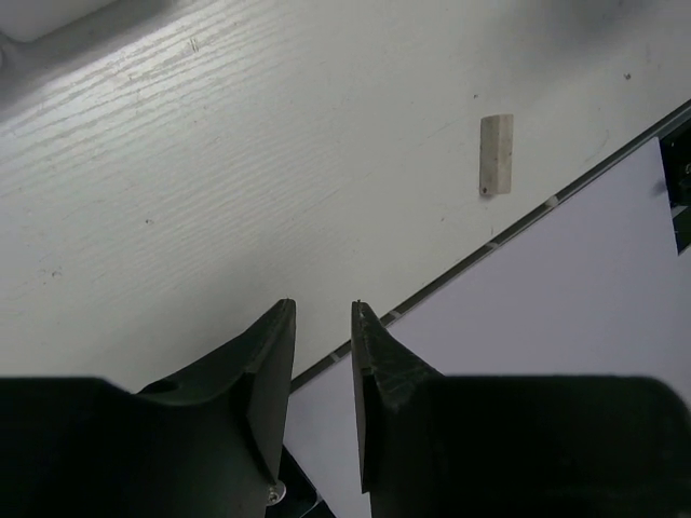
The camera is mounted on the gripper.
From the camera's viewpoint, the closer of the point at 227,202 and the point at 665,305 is the point at 227,202.
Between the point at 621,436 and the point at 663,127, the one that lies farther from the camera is the point at 663,127.
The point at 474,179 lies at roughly 30.8cm from the camera.
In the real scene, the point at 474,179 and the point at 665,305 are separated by 27.4cm, point to point.
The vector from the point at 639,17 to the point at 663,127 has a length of 9.7cm.
